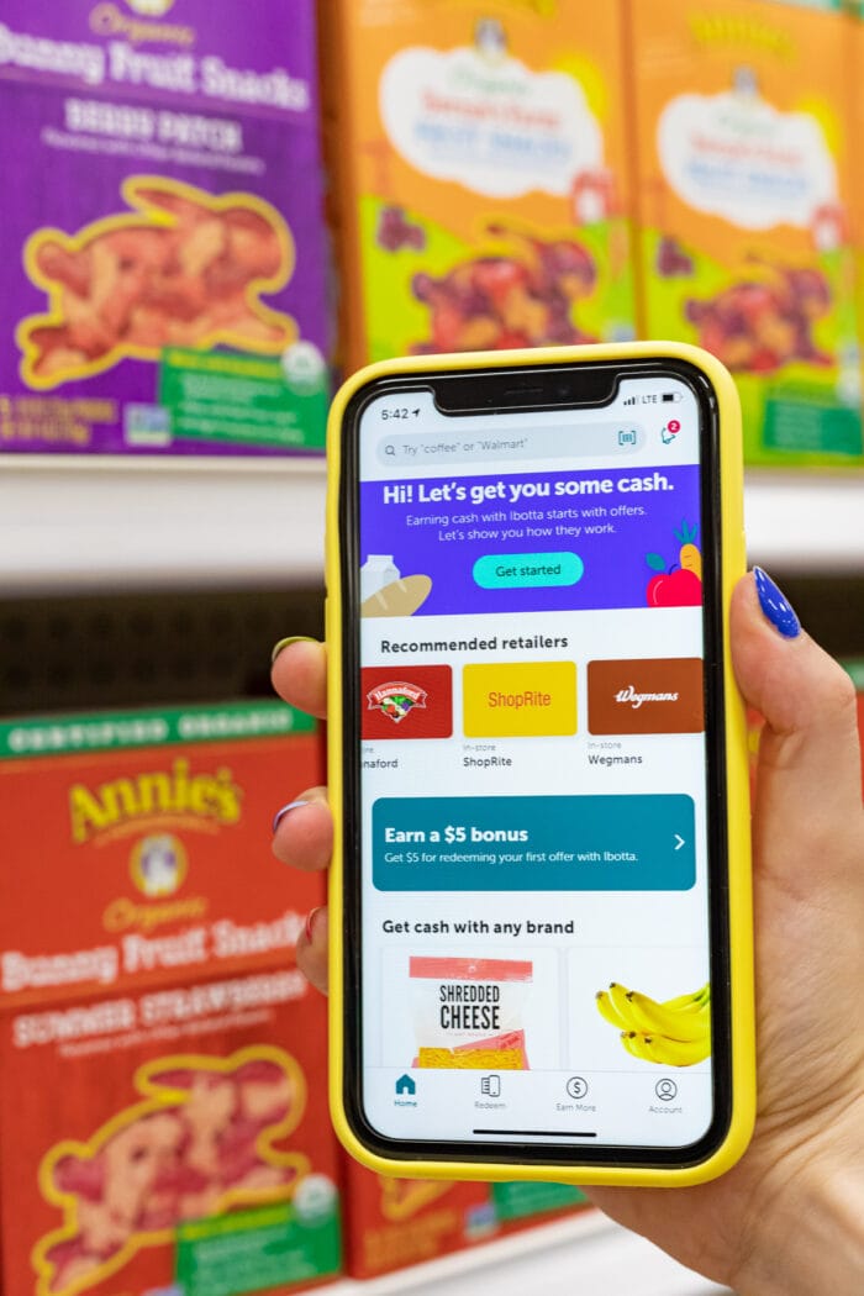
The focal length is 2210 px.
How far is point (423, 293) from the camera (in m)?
0.454
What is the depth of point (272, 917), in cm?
44.7
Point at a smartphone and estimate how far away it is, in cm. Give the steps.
Pixel: (541, 765)
Edges: (533, 357), (547, 1173)
Span in pixels = √((547 - 533)² + (1173 - 357)²) = 816 px
True span ≈ 14.6 cm
Depth = focal length × true span / span in pixels = 2210 × 14.6 / 816 = 39.5 cm
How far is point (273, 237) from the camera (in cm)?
43.9
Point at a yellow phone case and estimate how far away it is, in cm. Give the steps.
Pixel: (733, 783)
Edges: (552, 348), (584, 1178)
Span in pixels = √((584 - 552)² + (1178 - 348)²) = 831 px
True span ≈ 14.6 cm
Depth = focal length × true span / span in pixels = 2210 × 14.6 / 831 = 38.8 cm
